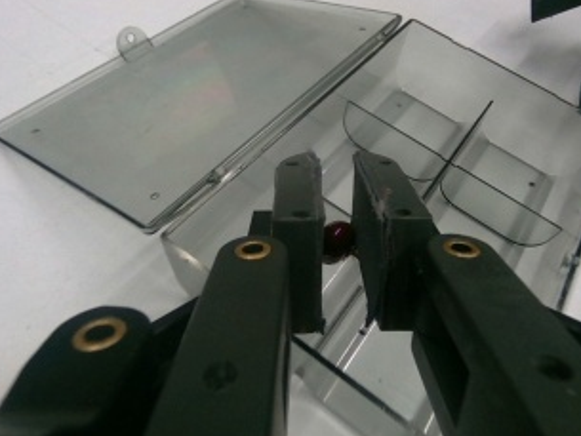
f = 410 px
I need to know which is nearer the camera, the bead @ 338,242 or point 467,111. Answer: the bead @ 338,242
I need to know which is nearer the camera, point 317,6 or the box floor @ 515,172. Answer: the box floor @ 515,172
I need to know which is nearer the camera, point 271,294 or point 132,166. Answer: point 271,294
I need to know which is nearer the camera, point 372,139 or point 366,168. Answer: point 366,168
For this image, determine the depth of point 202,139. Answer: ~22.0 cm
